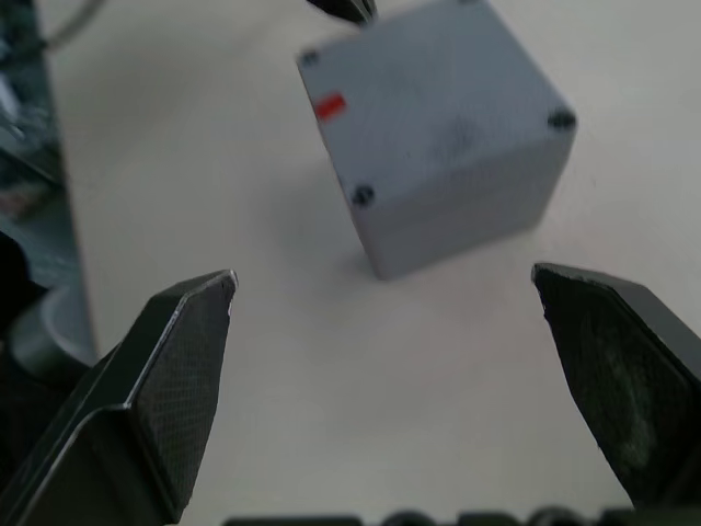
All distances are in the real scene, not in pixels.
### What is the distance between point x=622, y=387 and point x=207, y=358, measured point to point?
7.4 centimeters

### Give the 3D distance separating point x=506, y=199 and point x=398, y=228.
4.1 centimeters

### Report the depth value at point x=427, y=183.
13.2 centimeters

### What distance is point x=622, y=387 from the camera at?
7.0 centimeters

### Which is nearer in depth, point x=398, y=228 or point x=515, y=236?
point x=398, y=228

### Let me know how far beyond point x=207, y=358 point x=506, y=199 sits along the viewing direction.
7.0 centimeters

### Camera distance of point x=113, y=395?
5.8 centimeters

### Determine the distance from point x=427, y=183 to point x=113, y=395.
10.2 centimeters

